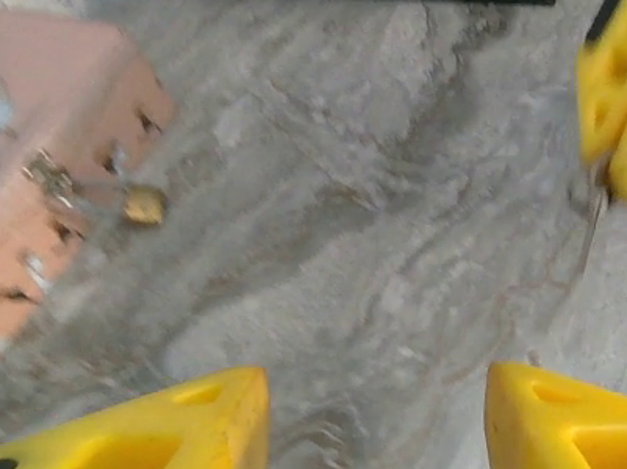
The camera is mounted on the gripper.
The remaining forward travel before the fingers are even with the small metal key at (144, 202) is 321 mm.
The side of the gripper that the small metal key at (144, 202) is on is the left.
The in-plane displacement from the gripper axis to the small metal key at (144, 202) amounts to 166 mm to the left and 143 mm down.
